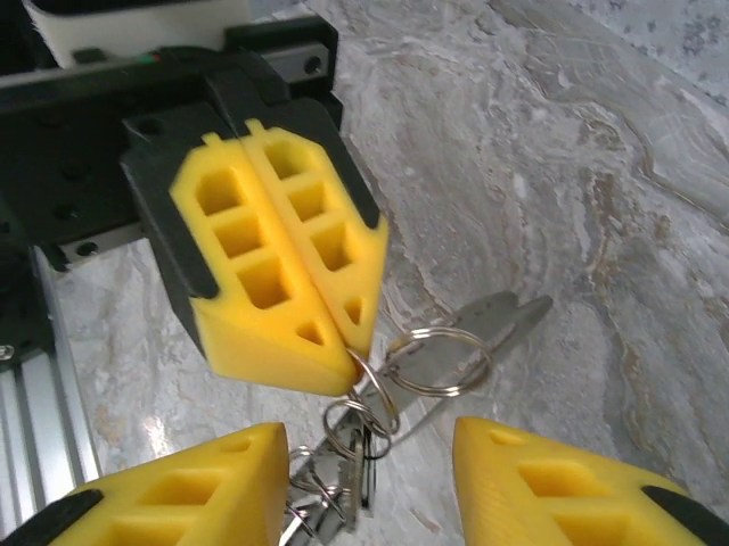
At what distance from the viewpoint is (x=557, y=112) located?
0.51 meters

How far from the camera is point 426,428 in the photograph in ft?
1.13

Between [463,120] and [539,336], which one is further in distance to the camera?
[463,120]

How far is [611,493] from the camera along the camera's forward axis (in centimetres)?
6.2

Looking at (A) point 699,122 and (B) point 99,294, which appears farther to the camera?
(A) point 699,122

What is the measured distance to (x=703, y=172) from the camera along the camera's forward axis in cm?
45.3

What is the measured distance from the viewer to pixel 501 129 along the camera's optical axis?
0.50 metres

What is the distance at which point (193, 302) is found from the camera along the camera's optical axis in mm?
91

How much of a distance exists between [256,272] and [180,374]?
0.32m

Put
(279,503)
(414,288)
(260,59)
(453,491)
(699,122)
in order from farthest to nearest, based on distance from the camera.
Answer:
(699,122) → (414,288) → (453,491) → (260,59) → (279,503)

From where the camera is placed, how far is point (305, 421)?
0.35 metres

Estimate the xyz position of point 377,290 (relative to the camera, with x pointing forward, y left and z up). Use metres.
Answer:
(0.107, -0.003, -0.004)

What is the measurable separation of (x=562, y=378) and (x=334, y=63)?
31.0 centimetres

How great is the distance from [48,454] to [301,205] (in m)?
0.37

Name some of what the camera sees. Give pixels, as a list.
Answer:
- keyring (439, 363)
- keys (343, 488)
- metal plate (489, 320)

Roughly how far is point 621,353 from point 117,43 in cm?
39.2

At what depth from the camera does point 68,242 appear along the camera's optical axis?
0.418 feet

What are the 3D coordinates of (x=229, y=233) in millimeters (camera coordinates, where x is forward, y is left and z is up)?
(100, 31, 9)
